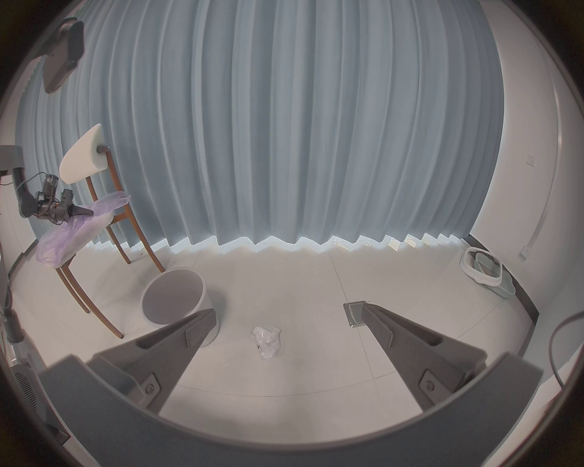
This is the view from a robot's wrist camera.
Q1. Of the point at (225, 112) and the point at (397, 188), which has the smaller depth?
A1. the point at (225, 112)

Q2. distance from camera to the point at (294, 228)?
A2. 34.6 inches

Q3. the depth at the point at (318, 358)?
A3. 17.7 inches

